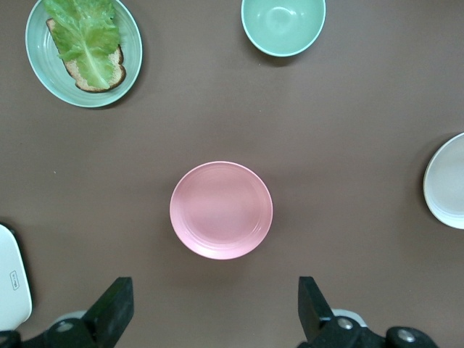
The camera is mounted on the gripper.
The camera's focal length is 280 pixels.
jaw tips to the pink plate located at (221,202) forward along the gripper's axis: 0.394 meters.
